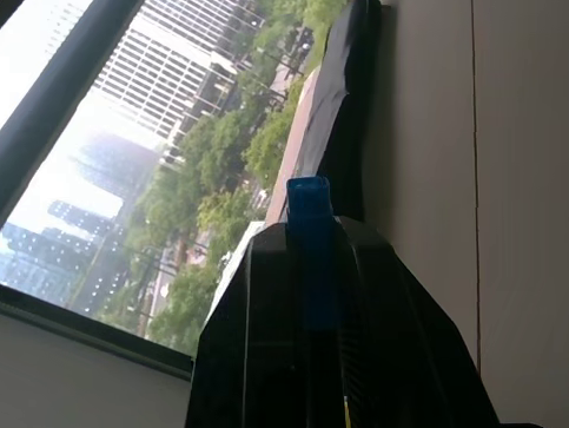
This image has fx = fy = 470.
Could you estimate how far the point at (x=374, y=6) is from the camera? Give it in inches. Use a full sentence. Looking through the camera, the point at (x=374, y=6) is about 23.1 inches away.
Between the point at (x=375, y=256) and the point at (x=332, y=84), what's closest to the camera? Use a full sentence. The nearer to the camera, of the point at (x=375, y=256) and the point at (x=332, y=84), is the point at (x=375, y=256).
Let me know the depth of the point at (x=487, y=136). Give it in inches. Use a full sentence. Relative to the camera, the point at (x=487, y=136) sits at a depth of 11.8 inches.
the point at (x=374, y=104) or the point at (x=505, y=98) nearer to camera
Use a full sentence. When the point at (x=374, y=104) and the point at (x=505, y=98) are compared by distance to the camera, the closer is the point at (x=505, y=98).
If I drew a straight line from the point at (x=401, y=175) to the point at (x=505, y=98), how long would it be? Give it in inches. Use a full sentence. The 3D distance between the point at (x=401, y=175) and the point at (x=505, y=98) comes to 4.1 inches.
